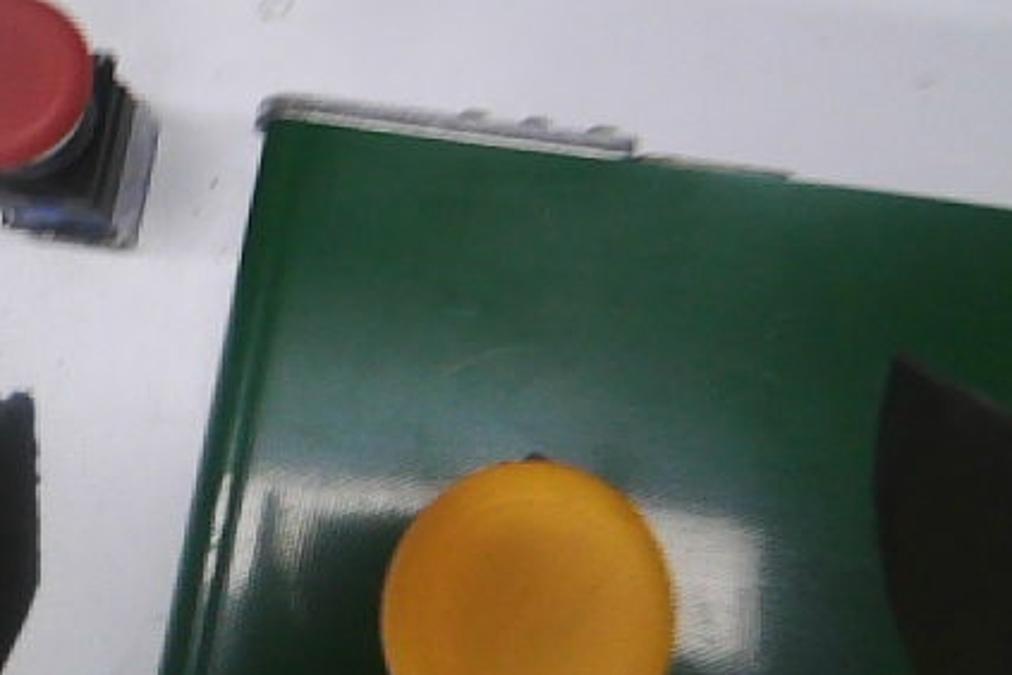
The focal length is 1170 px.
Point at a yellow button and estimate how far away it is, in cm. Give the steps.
Position in the image: (529, 594)
Edge pixels: (381, 618), (673, 618)
Apparent span = 673 - 381 = 292 px
Physical span ~ 4.1 cm
Depth = focal length * physical span / apparent span = 1170 * 4.1 / 292 = 16.4 cm
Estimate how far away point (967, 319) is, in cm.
23.5
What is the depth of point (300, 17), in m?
0.324
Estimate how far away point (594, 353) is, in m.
0.234
